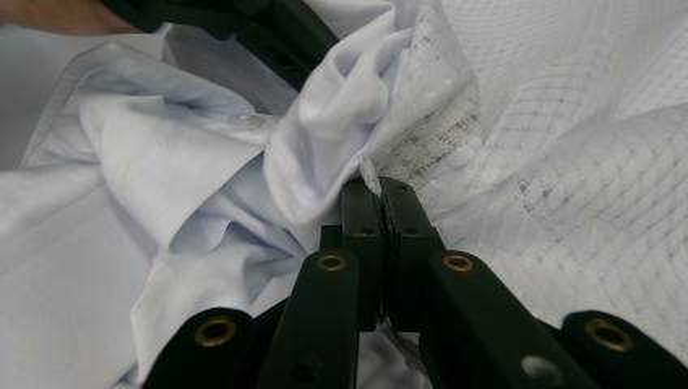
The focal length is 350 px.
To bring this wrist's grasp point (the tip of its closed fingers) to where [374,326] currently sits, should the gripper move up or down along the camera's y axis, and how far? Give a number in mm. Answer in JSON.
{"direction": "down", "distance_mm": 25}

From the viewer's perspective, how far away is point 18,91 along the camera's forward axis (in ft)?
0.643

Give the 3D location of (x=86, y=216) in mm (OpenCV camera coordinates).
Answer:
(-132, 11, 180)

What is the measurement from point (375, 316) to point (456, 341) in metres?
0.026

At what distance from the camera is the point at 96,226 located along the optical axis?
18.0 cm

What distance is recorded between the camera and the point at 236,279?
154 mm

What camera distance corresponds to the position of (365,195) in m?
0.103

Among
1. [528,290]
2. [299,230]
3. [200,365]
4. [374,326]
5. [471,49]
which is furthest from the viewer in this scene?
[471,49]

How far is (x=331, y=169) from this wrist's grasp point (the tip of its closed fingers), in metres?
0.027

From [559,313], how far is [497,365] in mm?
140

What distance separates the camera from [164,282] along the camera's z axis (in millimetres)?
150

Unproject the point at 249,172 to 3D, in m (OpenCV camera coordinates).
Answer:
(-0.044, -0.010, 0.164)

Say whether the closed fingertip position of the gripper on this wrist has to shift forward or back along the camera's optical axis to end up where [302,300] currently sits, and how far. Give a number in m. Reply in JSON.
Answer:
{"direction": "back", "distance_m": 0.051}

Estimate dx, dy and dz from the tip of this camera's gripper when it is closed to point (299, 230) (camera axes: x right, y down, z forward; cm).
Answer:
(-2.5, 0.7, 1.5)

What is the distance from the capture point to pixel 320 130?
0.115 meters

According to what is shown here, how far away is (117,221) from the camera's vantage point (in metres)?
0.184

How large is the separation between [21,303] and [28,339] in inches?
0.67

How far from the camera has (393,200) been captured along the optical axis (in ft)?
0.316

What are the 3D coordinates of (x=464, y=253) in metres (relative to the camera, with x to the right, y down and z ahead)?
(0.026, 0.013, 0.075)

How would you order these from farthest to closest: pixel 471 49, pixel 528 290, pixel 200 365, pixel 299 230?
1. pixel 471 49
2. pixel 528 290
3. pixel 299 230
4. pixel 200 365

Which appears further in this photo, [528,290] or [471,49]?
[471,49]

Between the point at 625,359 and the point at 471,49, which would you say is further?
the point at 471,49

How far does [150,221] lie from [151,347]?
1.97 inches

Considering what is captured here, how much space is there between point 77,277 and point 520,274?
0.701 ft

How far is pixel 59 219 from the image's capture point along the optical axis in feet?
0.574

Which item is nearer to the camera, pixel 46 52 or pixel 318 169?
pixel 318 169

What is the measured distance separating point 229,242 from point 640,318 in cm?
19.3
